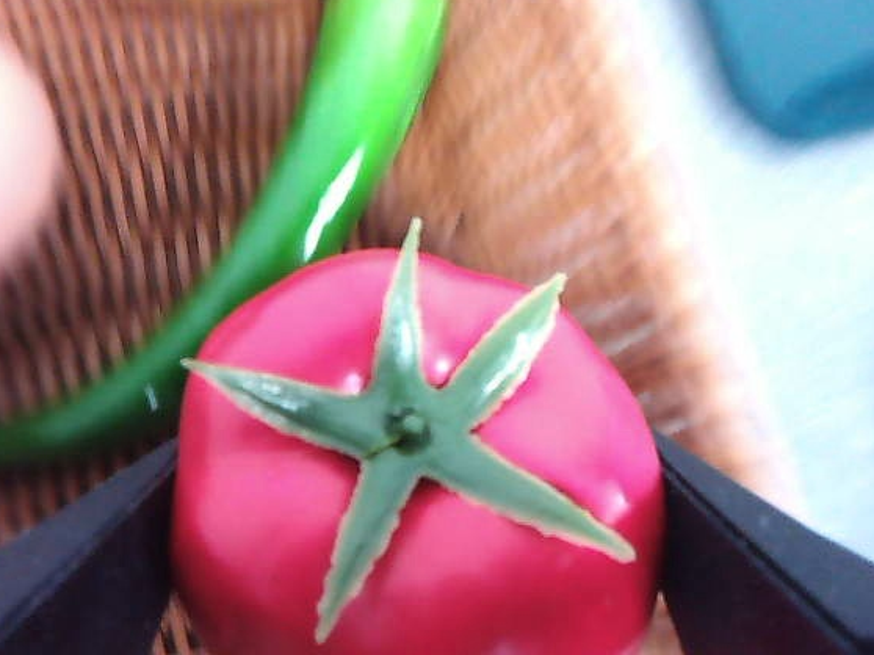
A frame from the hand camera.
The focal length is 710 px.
the green pepper at x=386, y=8 forward separation from the gripper tips along the approach axis - 60 millimetres.
left/right shift for the green pepper at x=386, y=8 - Left by 8 millimetres.
fingertips → the brown wicker basket at x=533, y=177 - 71 millimetres.
tool-frame up/down offset to the green pepper at x=386, y=8 - Up by 72 millimetres.
